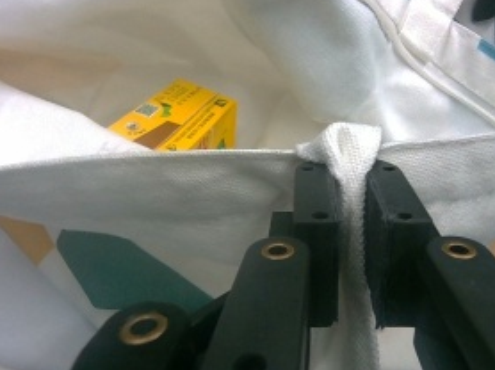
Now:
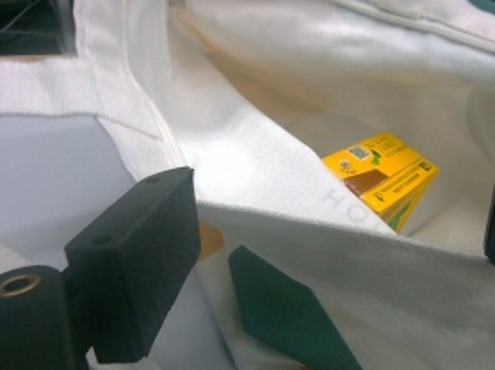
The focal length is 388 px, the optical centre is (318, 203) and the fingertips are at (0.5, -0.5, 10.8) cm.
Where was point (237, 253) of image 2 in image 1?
[62, 239]
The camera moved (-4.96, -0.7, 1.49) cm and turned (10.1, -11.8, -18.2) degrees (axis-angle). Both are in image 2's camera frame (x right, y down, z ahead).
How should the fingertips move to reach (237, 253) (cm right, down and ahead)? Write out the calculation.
Match in image 1: (62, 239)
Lens distortion: small
With the camera's turn undone = (62, 239) rotated by (-10.1, 11.8, 18.2) degrees = (152, 238)
Parallax in x = 152 − 237 = -85 px
Pixels from centre = 152 − 318 = -166 px
Depth = (focal length × move right − pixels from centre × move ahead) / parallax = (388 × (-4.96) − (-166) × 1.49) / (-85) = (-1924.48 − (-247.34)) / (-85) = -1677.14 / (-85) = 19.7 cm
Right of the camera = (x − centre x) × depth / focal length = (237 − 318) × 19.7 / 388 = -4.1 cm
Down from the camera = (y − centre y) × depth / focal length = (253 − 203) × 19.7 / 388 = 2.5 cm
From the fingertips = (right, down, depth) − fingertips = (-4.1, 2.5, 19.7) − (0.5, -0.5, 10.8) = (-4.6, 3.0, 8.9) cm
Between the fingers? no
